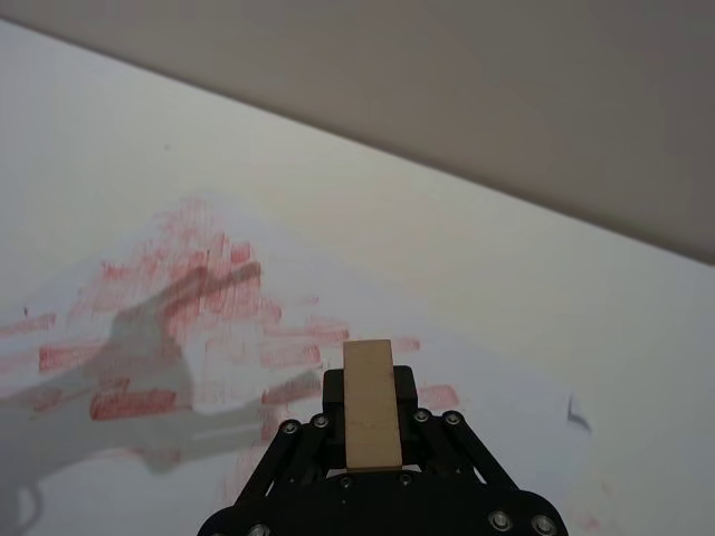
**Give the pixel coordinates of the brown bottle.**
not in frame

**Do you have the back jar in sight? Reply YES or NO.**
NO

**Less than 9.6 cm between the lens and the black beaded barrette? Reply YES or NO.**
not in view

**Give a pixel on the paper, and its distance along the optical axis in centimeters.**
(201, 302), 26.8 cm

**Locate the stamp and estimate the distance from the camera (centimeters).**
(370, 413), 14.1 cm

